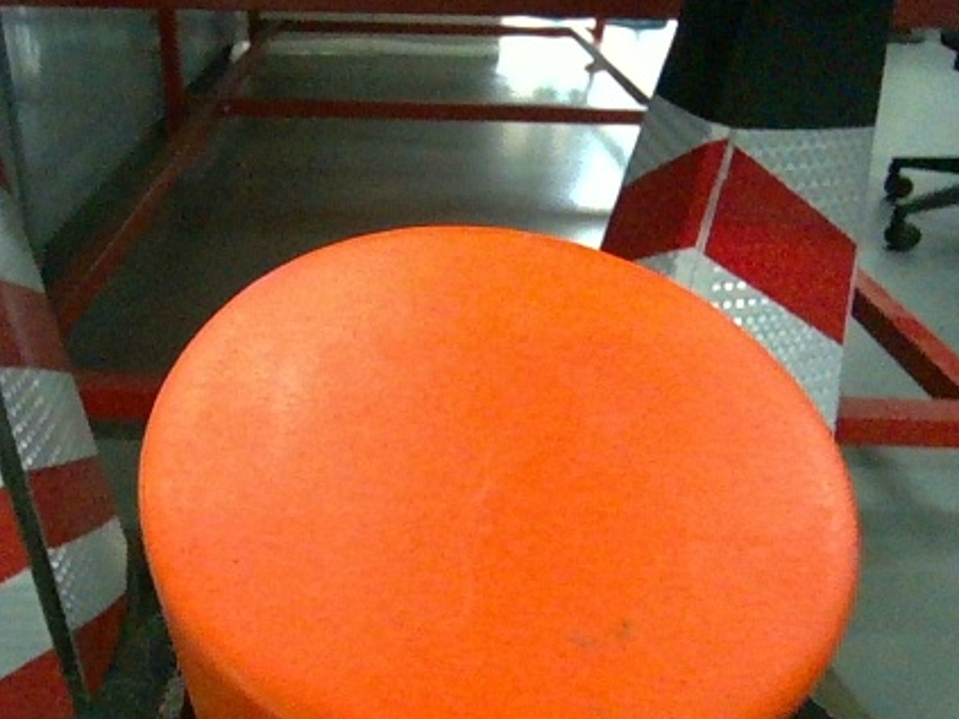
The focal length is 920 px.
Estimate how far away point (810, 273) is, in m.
0.573
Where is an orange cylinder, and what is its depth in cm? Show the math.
Pixel: (497, 579)
Opposite edges: (155, 581), (858, 581)
Apparent size = 858 - 155 = 703 px
Physical size ≈ 4.7 cm
Depth = focal length * physical size / apparent size = 920 * 4.7 / 703 = 6.2 cm
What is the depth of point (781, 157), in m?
0.540
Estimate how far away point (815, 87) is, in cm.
52.7
